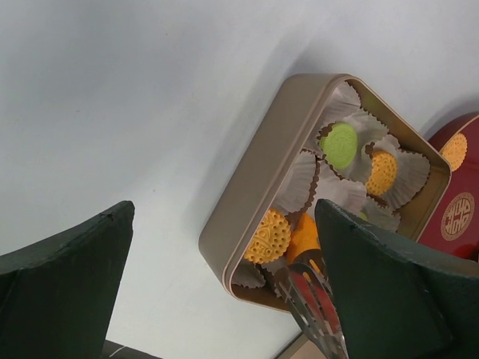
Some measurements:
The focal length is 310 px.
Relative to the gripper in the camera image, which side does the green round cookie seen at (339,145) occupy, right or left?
Right.
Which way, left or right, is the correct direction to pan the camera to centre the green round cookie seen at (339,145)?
Right.
